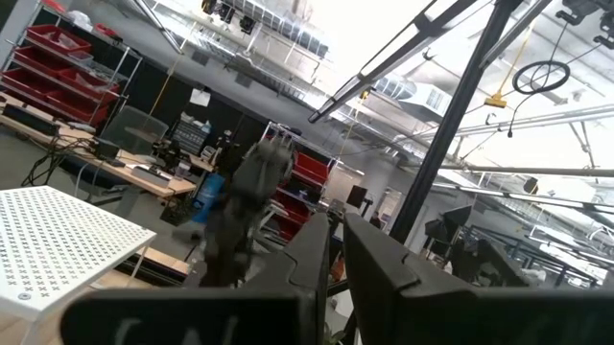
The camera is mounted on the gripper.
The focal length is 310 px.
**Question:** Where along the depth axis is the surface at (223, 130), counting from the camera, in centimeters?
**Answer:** 427cm

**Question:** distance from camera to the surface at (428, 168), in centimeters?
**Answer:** 70cm

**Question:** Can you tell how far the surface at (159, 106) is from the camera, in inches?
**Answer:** 160in

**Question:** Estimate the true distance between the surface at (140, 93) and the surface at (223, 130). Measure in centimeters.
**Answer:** 114cm

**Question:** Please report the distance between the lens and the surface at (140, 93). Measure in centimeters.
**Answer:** 402cm

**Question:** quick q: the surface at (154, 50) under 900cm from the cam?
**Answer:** yep

